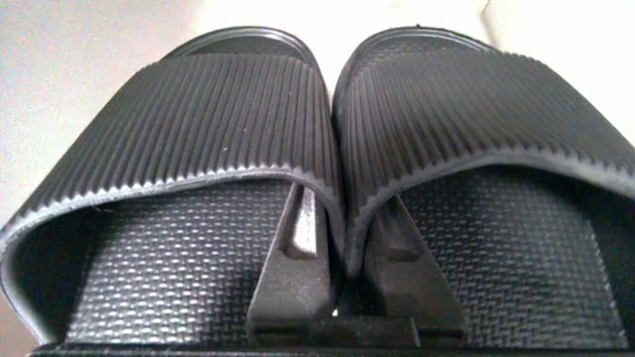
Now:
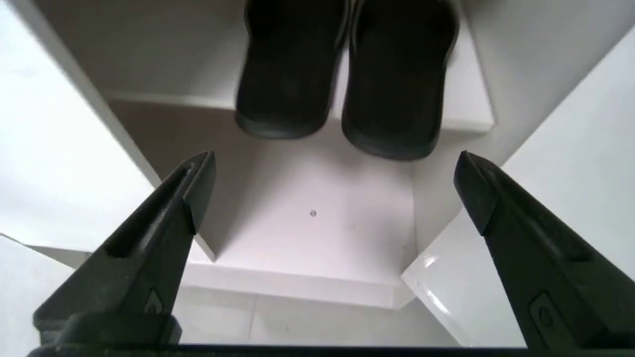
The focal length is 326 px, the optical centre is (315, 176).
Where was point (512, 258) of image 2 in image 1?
on the gripper
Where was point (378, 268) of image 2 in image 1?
out of view
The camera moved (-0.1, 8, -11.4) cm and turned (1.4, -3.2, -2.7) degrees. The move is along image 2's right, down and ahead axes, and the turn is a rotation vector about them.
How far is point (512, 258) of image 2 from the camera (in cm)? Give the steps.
Same point in image 1: it moves with the camera, so can't triangulate
Depth by eye ≈ 9.6 cm
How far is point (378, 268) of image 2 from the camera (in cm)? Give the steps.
Same point in image 1: out of view, so can't triangulate
Depth by eye ≈ 37.2 cm
